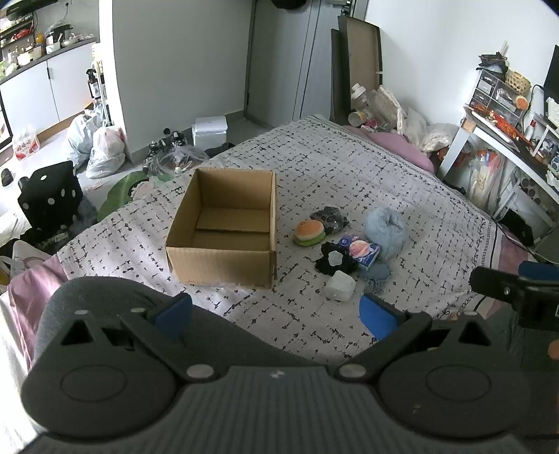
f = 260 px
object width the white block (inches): 1.8
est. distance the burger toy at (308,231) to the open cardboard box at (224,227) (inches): 6.2
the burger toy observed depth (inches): 18.1
